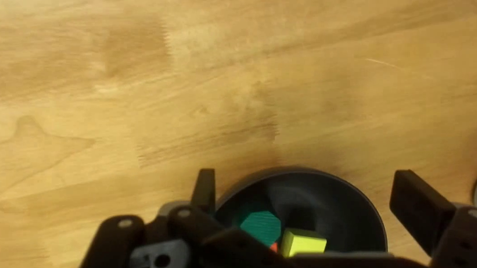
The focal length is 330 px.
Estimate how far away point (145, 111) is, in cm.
29.8
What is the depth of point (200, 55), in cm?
29.1
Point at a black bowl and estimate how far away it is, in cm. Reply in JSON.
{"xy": [316, 202], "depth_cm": 32.1}
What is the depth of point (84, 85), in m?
0.287
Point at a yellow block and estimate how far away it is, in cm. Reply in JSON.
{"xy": [302, 240], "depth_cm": 30.1}
